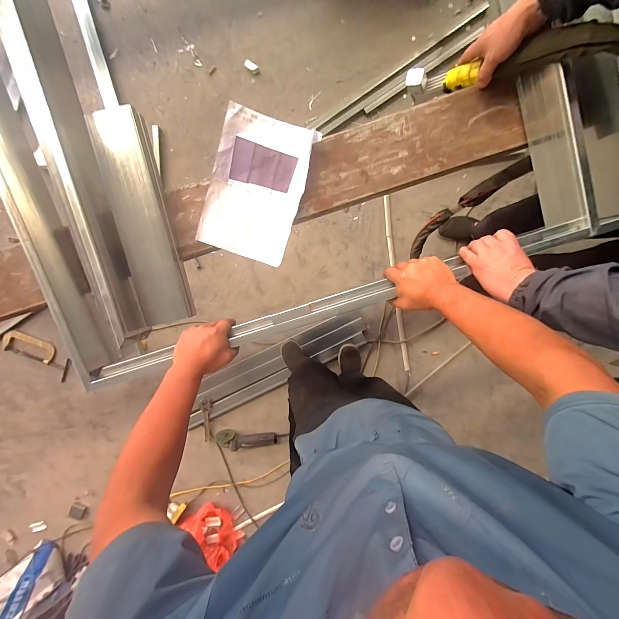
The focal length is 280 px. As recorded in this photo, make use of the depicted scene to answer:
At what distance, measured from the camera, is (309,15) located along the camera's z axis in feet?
4.047

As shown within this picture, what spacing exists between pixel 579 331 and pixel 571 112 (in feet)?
1.348

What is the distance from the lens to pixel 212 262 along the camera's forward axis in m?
1.366

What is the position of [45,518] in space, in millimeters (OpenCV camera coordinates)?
(-1599, 1264, 1675)

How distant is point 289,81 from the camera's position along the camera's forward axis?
1.272m

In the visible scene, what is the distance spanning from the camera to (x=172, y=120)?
1312 mm

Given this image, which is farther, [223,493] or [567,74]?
[223,493]

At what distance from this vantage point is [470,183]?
1.286 meters

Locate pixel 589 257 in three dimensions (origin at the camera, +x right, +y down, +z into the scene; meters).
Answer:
(0.718, -0.132, 0.711)

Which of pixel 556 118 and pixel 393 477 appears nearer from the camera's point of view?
pixel 393 477

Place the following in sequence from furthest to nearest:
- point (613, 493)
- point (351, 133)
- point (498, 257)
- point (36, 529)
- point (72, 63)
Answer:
point (36, 529)
point (72, 63)
point (351, 133)
point (498, 257)
point (613, 493)

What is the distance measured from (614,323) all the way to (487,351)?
0.481 feet

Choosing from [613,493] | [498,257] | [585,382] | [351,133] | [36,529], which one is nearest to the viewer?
[613,493]

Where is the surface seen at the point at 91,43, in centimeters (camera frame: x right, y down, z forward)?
(-98.2, -120.1, 124.9)

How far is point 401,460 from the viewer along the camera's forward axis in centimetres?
29.5

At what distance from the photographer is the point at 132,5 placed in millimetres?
1274

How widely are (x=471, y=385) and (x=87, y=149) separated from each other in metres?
1.764

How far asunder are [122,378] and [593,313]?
5.749ft

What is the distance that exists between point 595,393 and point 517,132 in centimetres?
61.3

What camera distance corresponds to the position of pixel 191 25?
1.265 metres

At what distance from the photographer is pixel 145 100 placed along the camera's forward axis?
1292mm

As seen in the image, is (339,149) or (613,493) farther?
(339,149)

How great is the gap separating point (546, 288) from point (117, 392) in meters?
1.799
